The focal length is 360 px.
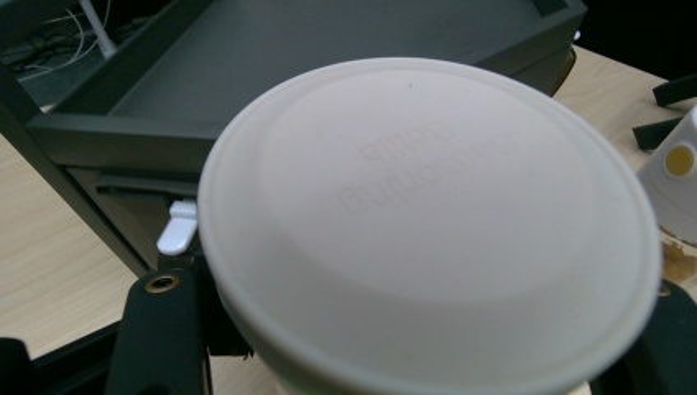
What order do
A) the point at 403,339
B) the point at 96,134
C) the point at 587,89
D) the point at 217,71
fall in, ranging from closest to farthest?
the point at 403,339, the point at 96,134, the point at 217,71, the point at 587,89

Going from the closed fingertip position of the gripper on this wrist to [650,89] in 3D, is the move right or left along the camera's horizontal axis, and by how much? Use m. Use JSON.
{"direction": "right", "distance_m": 0.319}

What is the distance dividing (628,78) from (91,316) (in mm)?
544

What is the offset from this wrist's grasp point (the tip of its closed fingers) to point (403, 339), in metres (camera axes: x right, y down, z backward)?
(-0.001, 0.015, 0.057)

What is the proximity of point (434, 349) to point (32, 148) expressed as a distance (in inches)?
5.96

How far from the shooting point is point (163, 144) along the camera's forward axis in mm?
121

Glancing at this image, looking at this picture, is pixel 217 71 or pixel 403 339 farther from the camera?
pixel 217 71

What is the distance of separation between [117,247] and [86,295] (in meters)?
0.077

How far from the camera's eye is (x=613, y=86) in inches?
15.17

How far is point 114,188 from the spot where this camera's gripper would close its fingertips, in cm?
10.2

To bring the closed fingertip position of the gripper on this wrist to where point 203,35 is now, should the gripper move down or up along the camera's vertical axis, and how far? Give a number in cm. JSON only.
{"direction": "up", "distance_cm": 10.9}

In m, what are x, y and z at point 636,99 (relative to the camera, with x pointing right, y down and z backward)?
(0.302, -0.103, -0.371)

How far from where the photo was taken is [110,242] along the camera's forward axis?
16.7 centimetres

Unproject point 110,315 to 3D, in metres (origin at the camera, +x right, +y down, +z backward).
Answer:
(-0.140, 0.069, -0.208)

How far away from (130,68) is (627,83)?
47.3cm

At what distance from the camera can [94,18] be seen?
1.936m

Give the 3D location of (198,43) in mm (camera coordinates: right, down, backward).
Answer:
(-91, -94, -215)

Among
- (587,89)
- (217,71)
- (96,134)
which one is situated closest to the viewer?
(96,134)

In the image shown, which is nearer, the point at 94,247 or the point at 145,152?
the point at 145,152

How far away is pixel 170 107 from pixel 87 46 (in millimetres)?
2557

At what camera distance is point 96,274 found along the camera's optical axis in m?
0.225

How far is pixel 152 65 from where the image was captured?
19.6 centimetres

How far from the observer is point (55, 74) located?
6.314 feet

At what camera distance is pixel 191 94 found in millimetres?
181

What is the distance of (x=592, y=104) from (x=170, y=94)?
38.7cm

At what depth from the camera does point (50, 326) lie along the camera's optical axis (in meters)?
0.203
